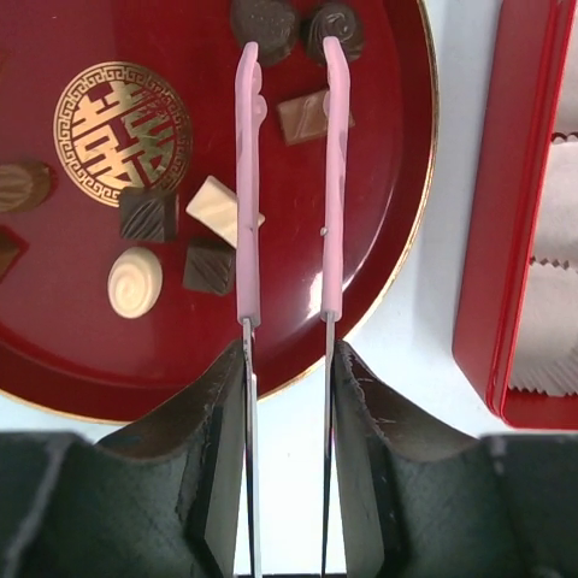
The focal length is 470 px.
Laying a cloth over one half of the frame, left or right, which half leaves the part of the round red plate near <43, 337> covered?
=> Left.
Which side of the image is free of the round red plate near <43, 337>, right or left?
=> Right.
